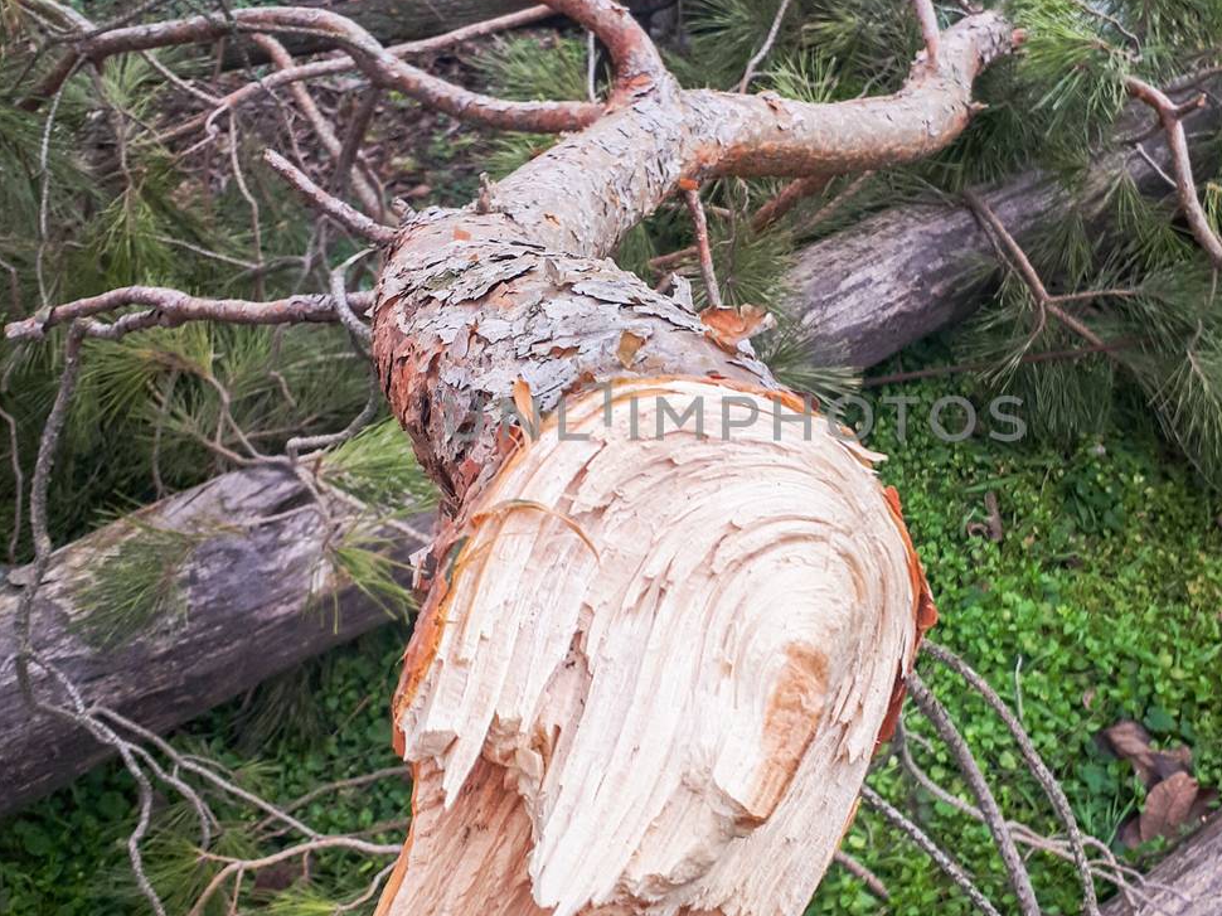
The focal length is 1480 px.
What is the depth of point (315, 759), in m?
1.78
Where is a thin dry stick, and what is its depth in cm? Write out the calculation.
Location: (330, 203)
Opposite edges: (263, 156), (387, 243)
Size in the image = √((387 − 263)² + (243 − 156)²) = 151 px
Real size ≈ 14.0 cm
Depth = focal length × real size / size in the image = 1480 × 14.0 / 151 = 137.2 cm
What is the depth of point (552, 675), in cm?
79.8
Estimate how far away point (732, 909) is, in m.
0.84
